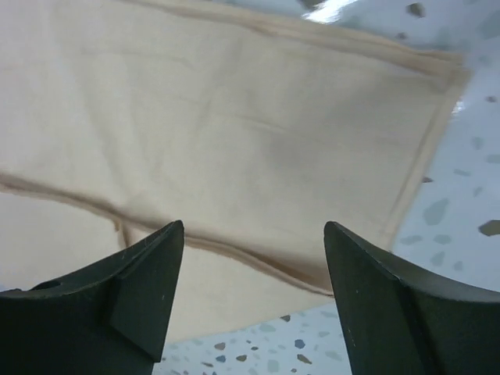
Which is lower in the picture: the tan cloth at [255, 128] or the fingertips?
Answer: the fingertips
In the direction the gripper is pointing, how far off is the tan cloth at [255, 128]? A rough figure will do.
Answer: 11 centimeters
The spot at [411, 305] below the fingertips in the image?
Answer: yes
